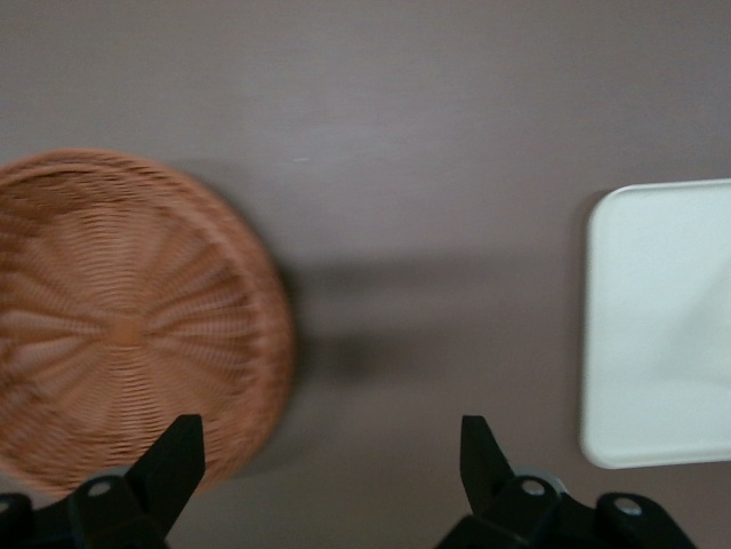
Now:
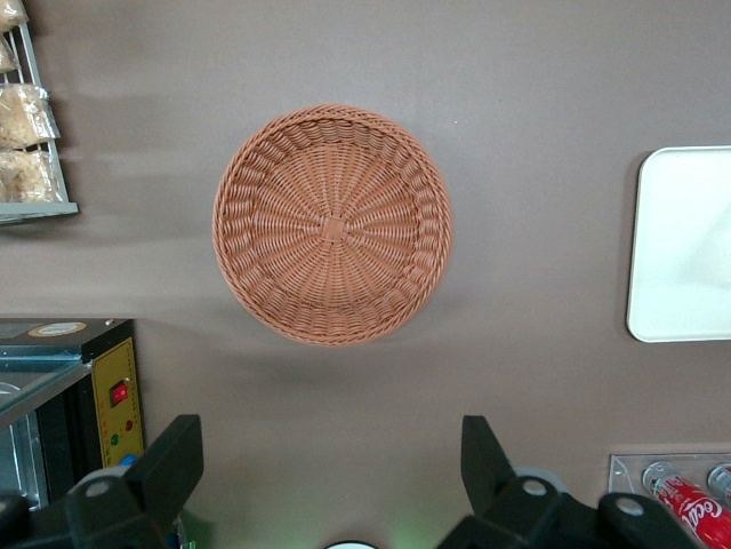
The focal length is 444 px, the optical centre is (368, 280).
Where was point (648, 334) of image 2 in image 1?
[613, 454]
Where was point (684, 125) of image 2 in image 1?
[654, 148]
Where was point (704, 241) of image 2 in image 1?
[691, 318]
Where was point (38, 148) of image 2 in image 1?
out of view
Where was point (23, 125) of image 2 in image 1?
out of view
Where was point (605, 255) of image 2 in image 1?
[547, 344]
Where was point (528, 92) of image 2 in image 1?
[410, 108]
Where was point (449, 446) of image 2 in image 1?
out of view
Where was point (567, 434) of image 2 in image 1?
out of view
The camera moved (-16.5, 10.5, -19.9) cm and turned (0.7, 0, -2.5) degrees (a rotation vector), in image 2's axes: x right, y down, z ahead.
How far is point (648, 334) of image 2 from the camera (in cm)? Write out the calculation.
In image 1: (613, 454)
Lens distortion: small
Corrected for the turn = (613, 454) rotated by (-0.7, 0, 2.5) degrees = (606, 471)
Shift in y = 471 - 334 = 137 px
Pixels from centre = 471 - 280 = 191 px
Depth = (focal length * move down - pixels from centre * move ahead) / shift = (444 * 10.5 - 191 * (-19.9)) / 137 = (4662 - (-3800.9)) / 137 = 8462.9 / 137 = 61.8 cm
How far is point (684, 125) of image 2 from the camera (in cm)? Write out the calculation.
In image 1: (654, 148)
Lens distortion: small
Corrected for the turn = (654, 148) rotated by (-0.7, 0, 2.5) degrees = (658, 166)
Shift in y = 166 - 125 = 41 px
Pixels from centre = 166 - 280 = -114 px
Depth = (focal length * move down - pixels from centre * move ahead) / shift = (444 * 10.5 - (-114) * (-19.9)) / 41 = (4662 - 2268.6) / 41 = 2393.4 / 41 = 58.4 cm
